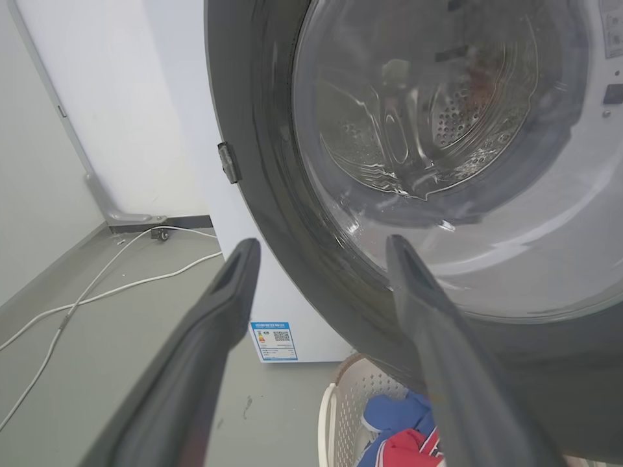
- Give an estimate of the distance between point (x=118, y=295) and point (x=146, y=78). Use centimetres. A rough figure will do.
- Somewhere around 63 cm.
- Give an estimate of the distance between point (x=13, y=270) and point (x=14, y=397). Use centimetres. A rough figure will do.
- Somewhere around 35 cm.
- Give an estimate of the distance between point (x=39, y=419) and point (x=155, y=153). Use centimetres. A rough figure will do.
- Somewhere around 75 cm.
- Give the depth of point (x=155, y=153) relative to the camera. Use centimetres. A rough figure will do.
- Around 106 cm.
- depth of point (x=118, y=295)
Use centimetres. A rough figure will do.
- Roughly 94 cm.
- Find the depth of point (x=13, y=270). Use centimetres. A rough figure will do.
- About 88 cm.
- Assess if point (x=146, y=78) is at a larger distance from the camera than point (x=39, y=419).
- yes
